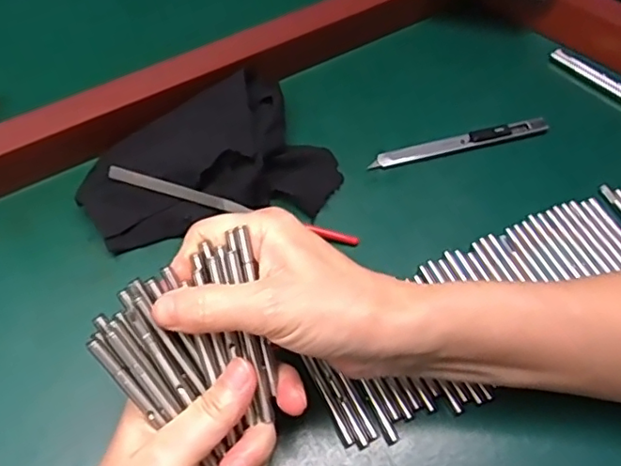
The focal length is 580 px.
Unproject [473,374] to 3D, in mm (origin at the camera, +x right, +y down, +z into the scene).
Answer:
(74, 64, 275)

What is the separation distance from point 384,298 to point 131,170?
0.618ft

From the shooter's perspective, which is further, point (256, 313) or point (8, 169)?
point (8, 169)

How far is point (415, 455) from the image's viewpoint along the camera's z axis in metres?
0.31

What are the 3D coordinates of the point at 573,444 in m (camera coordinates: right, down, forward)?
(0.137, 0.110, 0.317)

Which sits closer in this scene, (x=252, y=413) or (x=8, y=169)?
(x=252, y=413)

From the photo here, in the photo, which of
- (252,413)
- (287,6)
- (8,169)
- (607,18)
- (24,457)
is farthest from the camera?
(287,6)

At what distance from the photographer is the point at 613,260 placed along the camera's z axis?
36.9 cm

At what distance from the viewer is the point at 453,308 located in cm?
25.3

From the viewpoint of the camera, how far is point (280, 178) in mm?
379

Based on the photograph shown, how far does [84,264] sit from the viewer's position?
355 mm

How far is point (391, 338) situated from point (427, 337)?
17 mm

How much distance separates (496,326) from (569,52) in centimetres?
30.1

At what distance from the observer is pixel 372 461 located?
0.30 meters

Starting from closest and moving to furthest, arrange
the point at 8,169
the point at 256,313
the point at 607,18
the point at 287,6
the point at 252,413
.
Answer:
1. the point at 256,313
2. the point at 252,413
3. the point at 8,169
4. the point at 607,18
5. the point at 287,6

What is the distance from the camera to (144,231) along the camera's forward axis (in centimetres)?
35.8

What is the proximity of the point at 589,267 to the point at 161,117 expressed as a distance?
0.29 metres

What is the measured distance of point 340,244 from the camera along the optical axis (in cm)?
36.4

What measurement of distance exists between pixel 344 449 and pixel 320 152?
0.19 m

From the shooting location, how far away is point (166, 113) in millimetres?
381

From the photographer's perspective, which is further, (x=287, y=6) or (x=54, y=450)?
(x=287, y=6)

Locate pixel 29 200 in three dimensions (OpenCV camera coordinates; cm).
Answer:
(-18.5, -2.2, 37.5)

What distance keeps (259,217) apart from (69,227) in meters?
0.17
